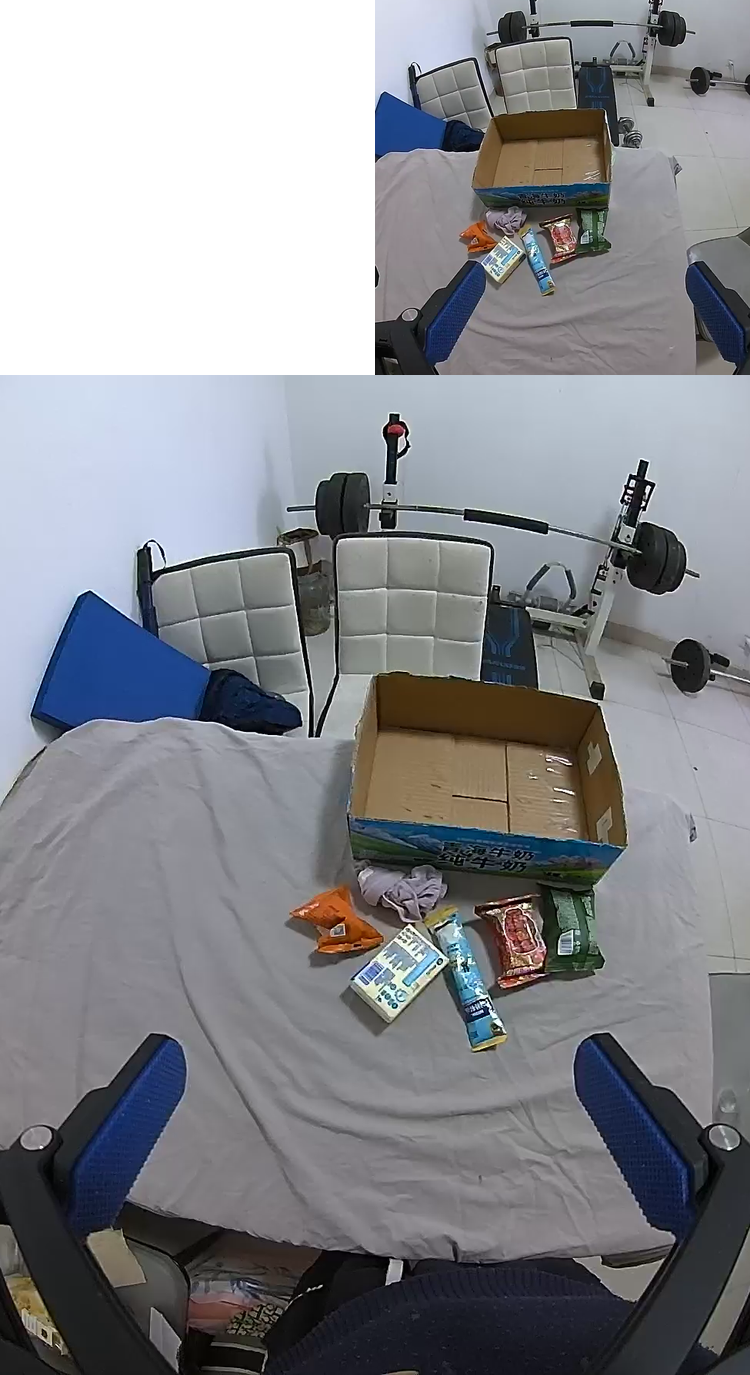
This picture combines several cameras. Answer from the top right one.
Let me know the depth of point (519, 4).
roughly 168.1cm
Point (692, 205) vs the crumpled pale cloth at (507, 220): is the first one farther from the camera? Write 1 for yes and 0 for no.
1
depth from camera for the orange snack bag at (476, 235)
roughly 54.4cm
Tell me which of the white-blue pack at (504, 259) and point (631, 132) sits nearer to the lens.
the white-blue pack at (504, 259)
What is the depth separation between point (446, 267) and the barbell rack at (591, 23), the farther of the two?
roughly 100.5cm
camera to the green packet at (593, 230) distance pls
roughly 52.9cm
I'm trying to tell which is farther from the camera, the red packet at (562, 237) or the open cardboard box at (544, 159).
the open cardboard box
